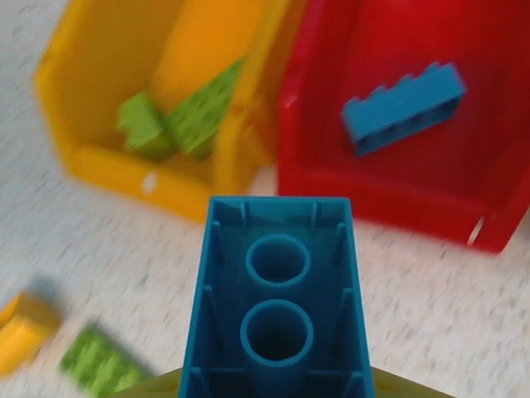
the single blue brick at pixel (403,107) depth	221 millimetres
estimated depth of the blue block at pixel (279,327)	81 millimetres
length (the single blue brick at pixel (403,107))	66 millimetres
